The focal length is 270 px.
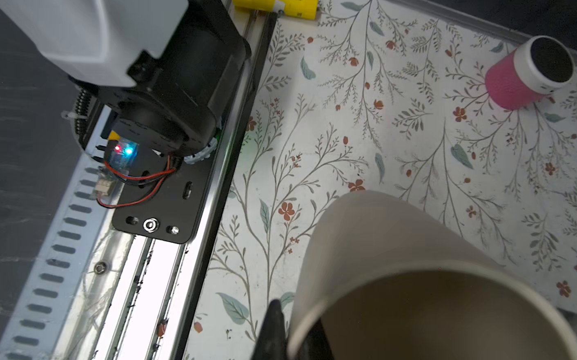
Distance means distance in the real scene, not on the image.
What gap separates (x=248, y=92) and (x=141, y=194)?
0.144 meters

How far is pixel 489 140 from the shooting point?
0.326 meters

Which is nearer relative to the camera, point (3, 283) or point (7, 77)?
point (3, 283)

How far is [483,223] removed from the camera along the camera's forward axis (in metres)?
0.304

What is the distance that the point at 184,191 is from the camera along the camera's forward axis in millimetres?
261

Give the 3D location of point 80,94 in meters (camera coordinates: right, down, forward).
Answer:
(-0.201, -0.078, 0.263)

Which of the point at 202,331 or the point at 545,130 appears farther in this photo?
the point at 545,130

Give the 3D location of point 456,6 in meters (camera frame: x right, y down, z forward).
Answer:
(0.268, -0.259, 0.413)

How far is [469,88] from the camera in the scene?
0.336 metres

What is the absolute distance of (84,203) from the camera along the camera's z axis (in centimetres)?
25.1

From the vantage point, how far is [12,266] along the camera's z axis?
235 millimetres

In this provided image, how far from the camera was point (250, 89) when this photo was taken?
0.302 m

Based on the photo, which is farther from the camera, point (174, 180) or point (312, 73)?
point (312, 73)

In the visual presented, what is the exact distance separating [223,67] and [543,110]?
0.415 m

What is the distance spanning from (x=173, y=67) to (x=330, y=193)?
0.193 m

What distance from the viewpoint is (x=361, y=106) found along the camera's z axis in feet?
1.015

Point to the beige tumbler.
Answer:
(382, 242)
